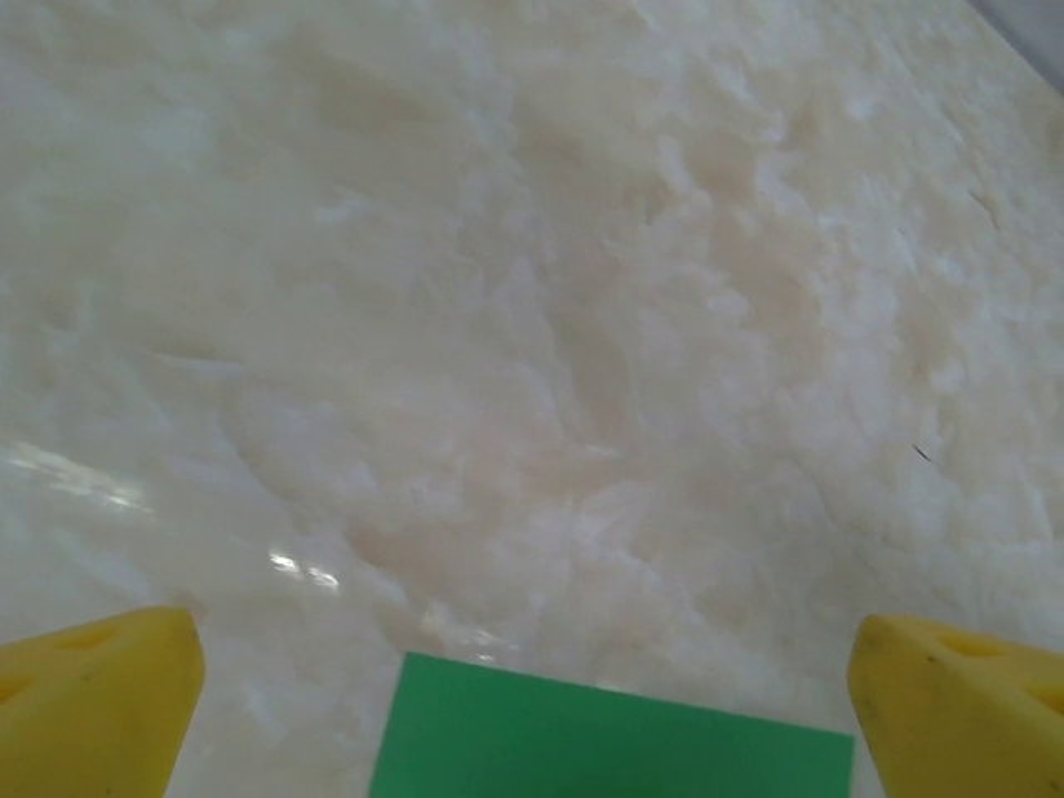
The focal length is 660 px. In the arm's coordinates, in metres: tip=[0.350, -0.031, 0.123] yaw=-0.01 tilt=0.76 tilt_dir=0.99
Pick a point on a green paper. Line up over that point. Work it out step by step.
Green paper: at (474, 732)
Going straight down, the gripper lands at: (352, 574)
Gap right in the picture ~ 0.038 m
Gap up in the picture ~ -0.049 m
Picture right, in the arm's axes = (cos(yaw), sin(yaw)) = (cos(-0.01), sin(-0.01)) = (1.000, -0.010)
Picture up, in the arm's axes = (-sin(yaw), cos(yaw)) = (0.010, 1.000)
Move = gap right * picture right + gap up * picture up = 0.038 * (1.000, -0.010) + (-0.049) * (0.010, 1.000) = (0.038, -0.049) m
Goal = tip + move = (0.350, -0.031) + (0.038, -0.049) = (0.388, -0.080) m
Distance to move = sqrt(0.038**2 + (-0.049)**2) = 0.062 m
Lined up already (within 0.02 m)? 0.062 >= 0.02, so no
